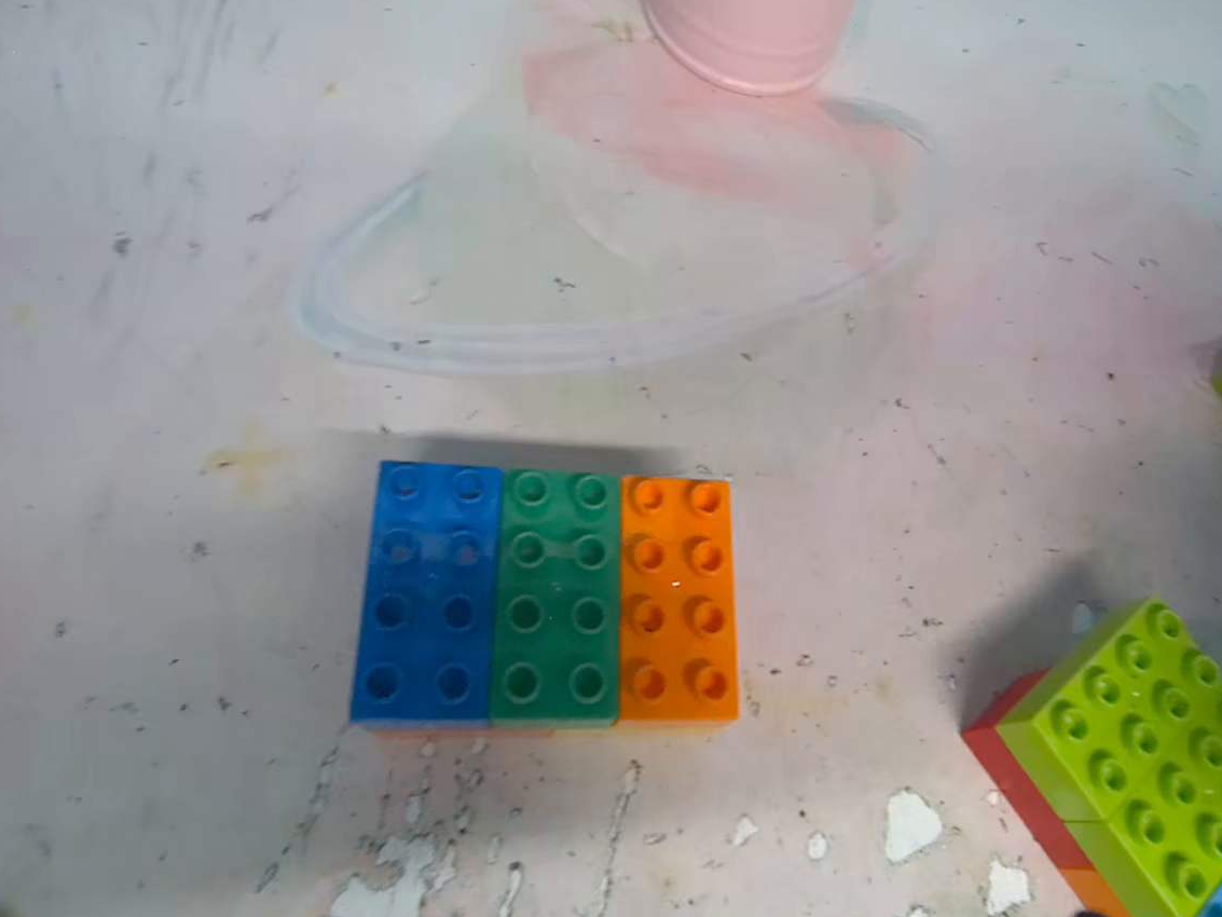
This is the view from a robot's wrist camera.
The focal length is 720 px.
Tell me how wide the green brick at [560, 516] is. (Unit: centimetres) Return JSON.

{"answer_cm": 3.2}

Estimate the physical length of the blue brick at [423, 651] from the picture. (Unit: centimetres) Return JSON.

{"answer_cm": 6.4}

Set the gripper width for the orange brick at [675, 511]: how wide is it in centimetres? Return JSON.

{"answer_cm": 3.0}

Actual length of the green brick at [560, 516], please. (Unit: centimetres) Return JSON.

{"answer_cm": 6.3}

